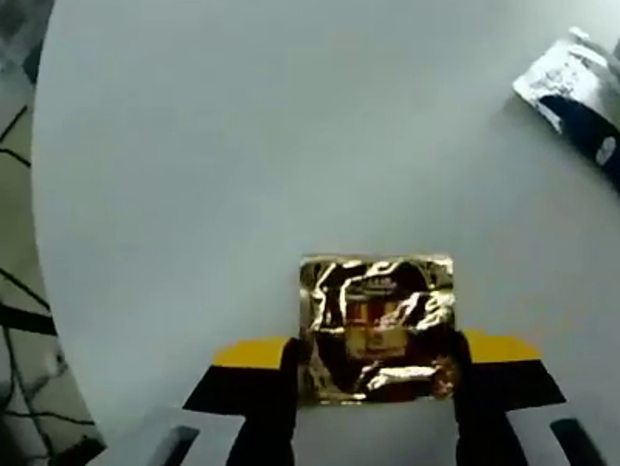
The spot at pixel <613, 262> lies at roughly 10.7 cm from the camera.
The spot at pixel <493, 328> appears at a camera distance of 11.5 cm.
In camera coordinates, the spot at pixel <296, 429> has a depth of 11.9 cm.
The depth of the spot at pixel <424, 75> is 15.5 cm.
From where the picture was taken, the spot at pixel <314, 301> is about 12.7 cm away.
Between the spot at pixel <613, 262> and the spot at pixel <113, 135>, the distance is 30.0 cm.
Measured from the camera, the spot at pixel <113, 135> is 18.6 cm away.
